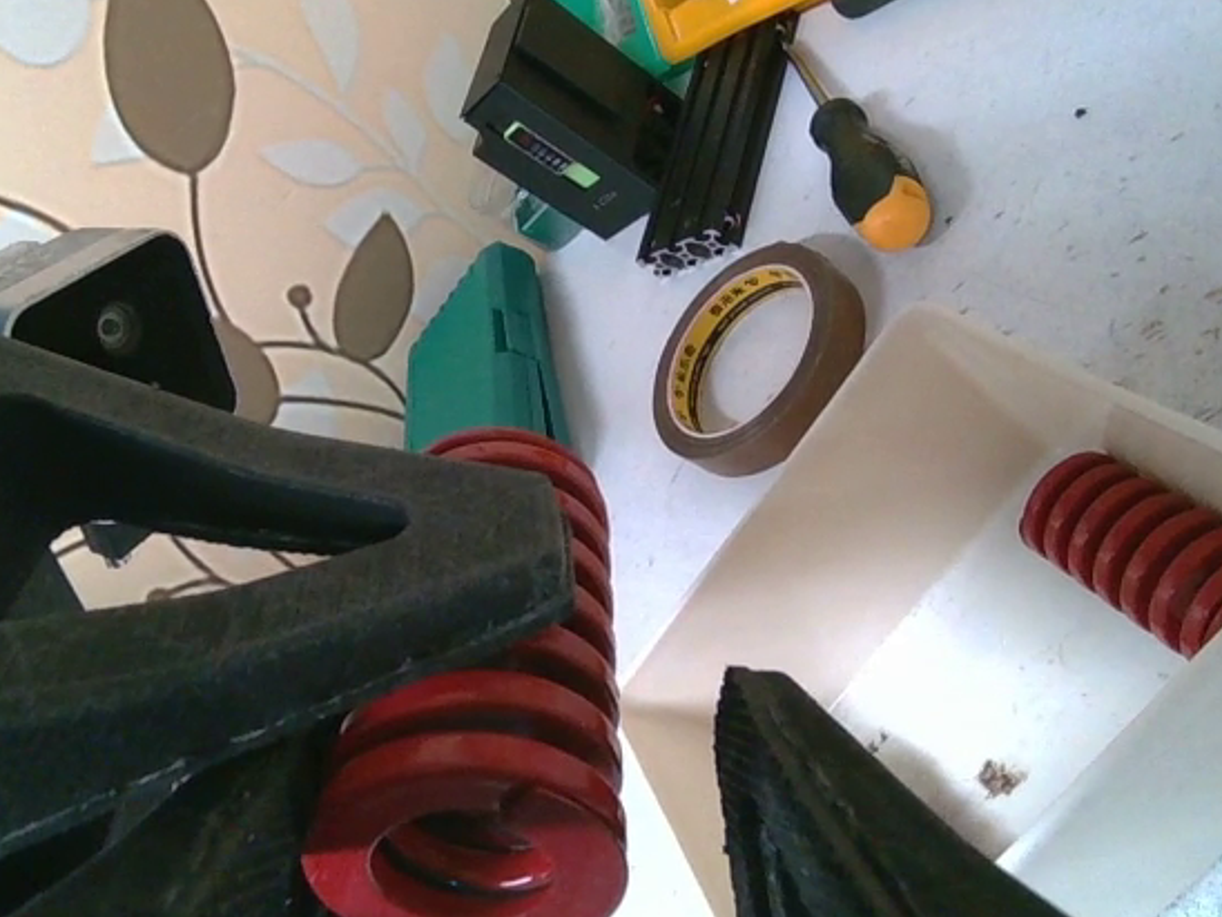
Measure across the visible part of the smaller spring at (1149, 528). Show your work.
Real size ≈ 2.8 cm
Endpoints: (1102, 596), (1176, 492)
Size in the image = sqrt((1176 - 1102)^2 + (596 - 492)^2) = 128 px
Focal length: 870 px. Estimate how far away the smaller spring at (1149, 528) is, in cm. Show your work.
Distance = focal length * real size / size in the image = 870 * 2.8 / 128 = 19.0 cm
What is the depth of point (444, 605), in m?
0.08
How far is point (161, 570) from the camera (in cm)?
59.4
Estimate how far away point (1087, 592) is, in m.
0.22
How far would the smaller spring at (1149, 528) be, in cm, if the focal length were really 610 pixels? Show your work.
Distance = focal length * real size / size in the image = 610 * 2.8 / 128 = 13.3 cm
